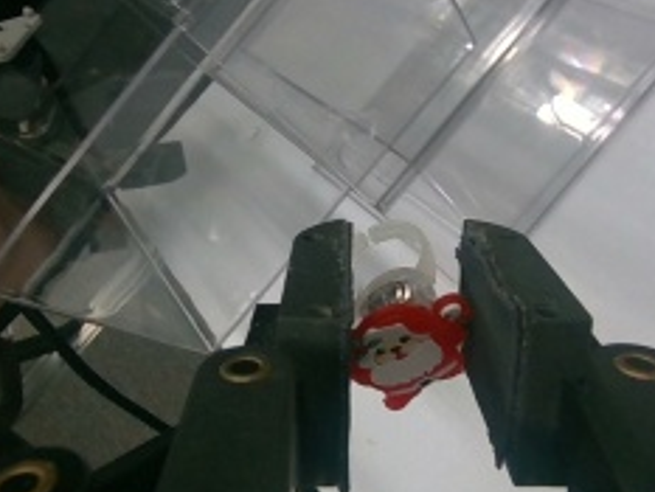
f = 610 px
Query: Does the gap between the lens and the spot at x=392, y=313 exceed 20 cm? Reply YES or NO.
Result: NO.
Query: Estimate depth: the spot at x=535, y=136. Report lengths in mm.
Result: 306 mm.
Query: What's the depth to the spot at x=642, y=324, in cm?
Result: 26.9 cm.
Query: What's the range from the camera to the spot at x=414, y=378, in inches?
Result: 3.8 in.
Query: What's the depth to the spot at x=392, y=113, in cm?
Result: 22.9 cm.
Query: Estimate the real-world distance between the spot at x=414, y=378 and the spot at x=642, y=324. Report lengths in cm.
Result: 21.6 cm.
